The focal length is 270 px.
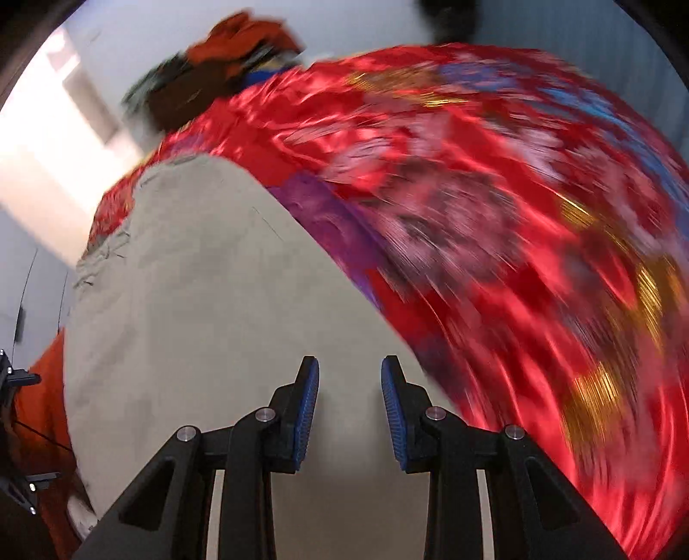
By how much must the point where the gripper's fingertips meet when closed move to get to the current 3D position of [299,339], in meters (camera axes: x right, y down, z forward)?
(-0.027, -0.013, 0.010)

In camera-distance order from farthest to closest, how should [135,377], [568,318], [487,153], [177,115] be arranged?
[177,115] → [487,153] → [135,377] → [568,318]

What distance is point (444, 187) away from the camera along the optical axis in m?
0.163

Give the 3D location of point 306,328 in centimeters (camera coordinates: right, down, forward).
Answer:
(-2.2, 1.8, 14.1)

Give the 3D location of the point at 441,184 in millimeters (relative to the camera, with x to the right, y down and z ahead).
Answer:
(65, -77, 165)

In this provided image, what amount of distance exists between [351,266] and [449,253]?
0.057m

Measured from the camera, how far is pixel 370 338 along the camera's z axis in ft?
0.436

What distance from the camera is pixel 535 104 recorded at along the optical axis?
20.1 cm

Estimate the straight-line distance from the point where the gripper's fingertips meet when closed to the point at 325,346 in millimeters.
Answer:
17

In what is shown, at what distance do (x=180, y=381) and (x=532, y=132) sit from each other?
0.364m

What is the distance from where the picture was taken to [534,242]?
0.135 meters

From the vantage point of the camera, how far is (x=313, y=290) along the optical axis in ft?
0.487

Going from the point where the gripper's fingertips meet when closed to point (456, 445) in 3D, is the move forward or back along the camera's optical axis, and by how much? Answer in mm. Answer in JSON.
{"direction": "back", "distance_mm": 69}

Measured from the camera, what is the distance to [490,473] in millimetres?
60

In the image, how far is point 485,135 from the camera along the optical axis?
0.602 feet

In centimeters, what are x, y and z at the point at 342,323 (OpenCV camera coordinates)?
(-0.3, 1.5, 13.8)

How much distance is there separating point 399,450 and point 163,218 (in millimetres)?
270

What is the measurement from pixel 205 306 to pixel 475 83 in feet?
1.278

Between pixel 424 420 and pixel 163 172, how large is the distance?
384mm

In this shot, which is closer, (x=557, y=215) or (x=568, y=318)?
(x=568, y=318)

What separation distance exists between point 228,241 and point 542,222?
0.222 metres

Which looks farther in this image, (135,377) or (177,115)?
(177,115)

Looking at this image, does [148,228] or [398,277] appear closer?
[398,277]

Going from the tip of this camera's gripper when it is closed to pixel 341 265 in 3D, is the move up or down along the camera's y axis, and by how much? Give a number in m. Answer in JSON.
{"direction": "up", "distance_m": 0.053}

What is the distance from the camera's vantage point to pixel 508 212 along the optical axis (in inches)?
5.79

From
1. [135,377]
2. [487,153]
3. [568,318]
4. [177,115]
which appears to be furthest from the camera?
[177,115]

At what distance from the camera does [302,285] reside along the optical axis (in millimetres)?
151
